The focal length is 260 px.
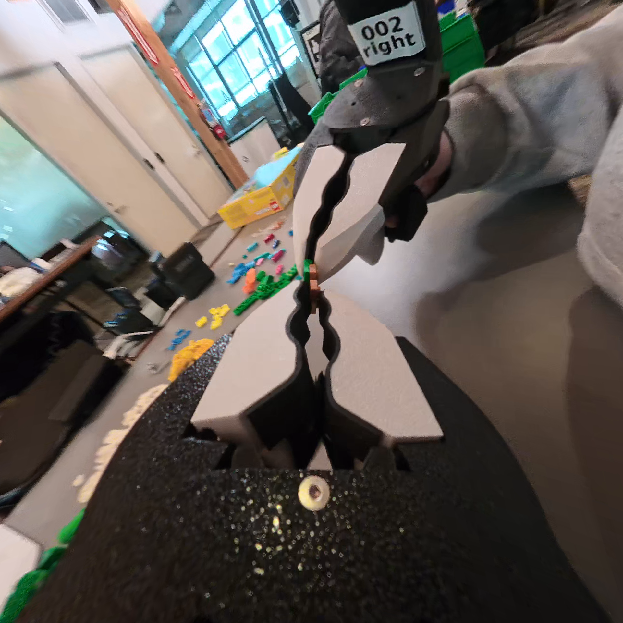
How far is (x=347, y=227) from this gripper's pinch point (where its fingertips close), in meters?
0.041

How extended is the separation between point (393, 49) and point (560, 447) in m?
0.242

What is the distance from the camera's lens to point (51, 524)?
27.6 cm

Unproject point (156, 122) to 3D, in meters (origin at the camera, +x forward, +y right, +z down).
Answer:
(4.052, -2.402, -2.935)

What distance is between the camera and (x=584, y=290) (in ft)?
0.574

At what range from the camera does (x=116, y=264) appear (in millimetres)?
4268

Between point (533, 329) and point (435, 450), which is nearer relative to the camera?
point (435, 450)

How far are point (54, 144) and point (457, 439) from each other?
15.458 ft

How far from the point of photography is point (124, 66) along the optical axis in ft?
12.263

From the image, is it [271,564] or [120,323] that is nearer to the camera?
[271,564]

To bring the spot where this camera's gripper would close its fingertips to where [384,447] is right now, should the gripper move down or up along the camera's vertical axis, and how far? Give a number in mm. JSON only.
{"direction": "down", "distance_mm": 42}

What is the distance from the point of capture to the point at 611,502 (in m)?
0.112

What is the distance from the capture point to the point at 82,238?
3.360 meters

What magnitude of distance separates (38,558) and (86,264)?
1.625 m

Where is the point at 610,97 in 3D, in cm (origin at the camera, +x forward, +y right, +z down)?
(18.2, 20.8, -14.9)

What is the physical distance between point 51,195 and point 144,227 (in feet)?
3.217

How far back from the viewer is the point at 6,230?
275.0cm

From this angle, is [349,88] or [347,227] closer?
[347,227]

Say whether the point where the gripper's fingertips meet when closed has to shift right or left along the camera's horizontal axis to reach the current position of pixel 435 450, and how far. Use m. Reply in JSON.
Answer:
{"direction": "right", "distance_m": 0.028}

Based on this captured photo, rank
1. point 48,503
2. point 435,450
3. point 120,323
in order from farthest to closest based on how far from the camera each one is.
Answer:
point 120,323, point 48,503, point 435,450

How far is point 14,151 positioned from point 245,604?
4.636 metres

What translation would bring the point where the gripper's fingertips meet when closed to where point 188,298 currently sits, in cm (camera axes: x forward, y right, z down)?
(36.1, -23.7, -1.5)

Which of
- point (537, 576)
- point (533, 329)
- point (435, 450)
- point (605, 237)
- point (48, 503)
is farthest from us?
point (48, 503)

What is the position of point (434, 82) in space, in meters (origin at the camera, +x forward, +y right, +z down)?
(0.151, 0.071, -0.132)

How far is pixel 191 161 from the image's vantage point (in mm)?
4511

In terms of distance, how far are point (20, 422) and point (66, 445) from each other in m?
0.122

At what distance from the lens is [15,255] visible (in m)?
1.885
